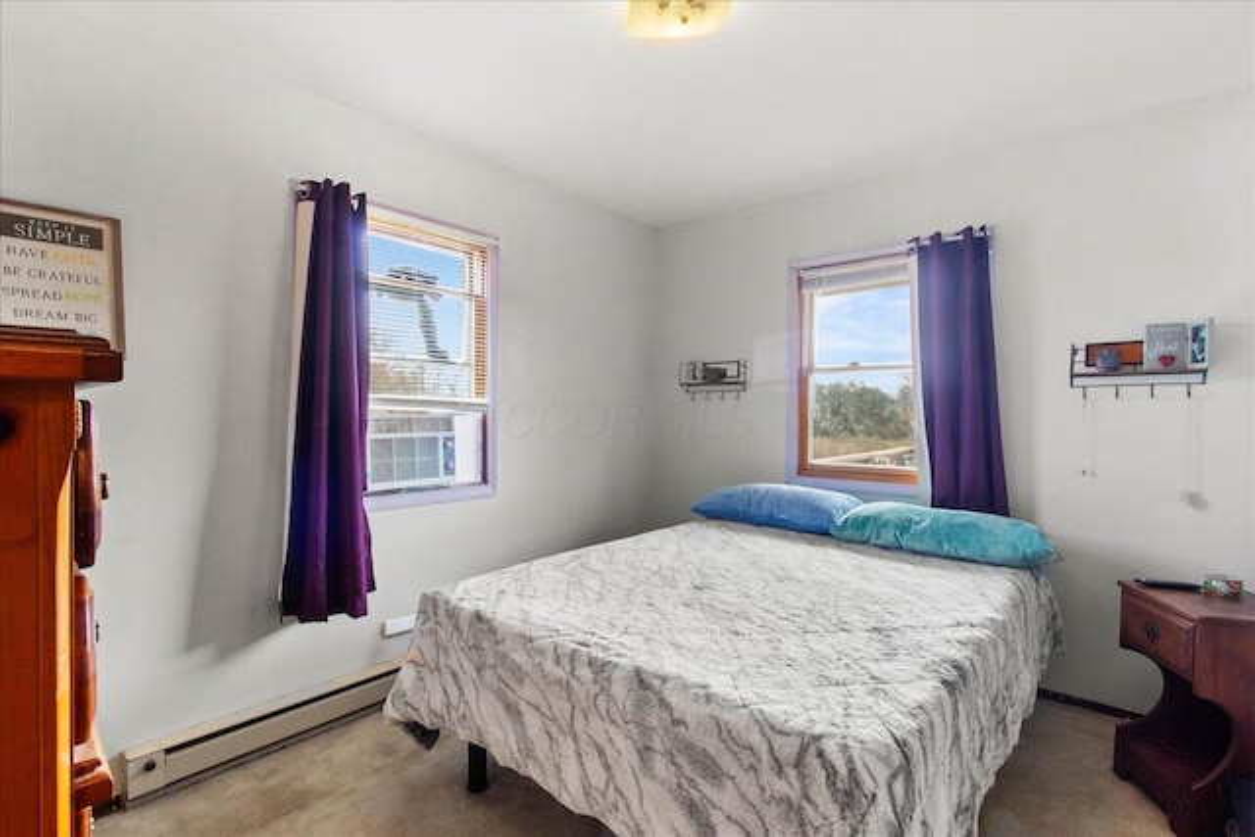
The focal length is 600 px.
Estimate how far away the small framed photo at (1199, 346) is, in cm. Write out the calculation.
Endpoints: (1200, 320), (1199, 369)
Physical size ≈ 18.9 cm
Size in pixels = √((1200 - 1199)² + (369 - 320)²) = 49 px
Distance from the camera = focal length · physical size / size in pixels = 600 · 18.9 / 49 = 231.4 cm
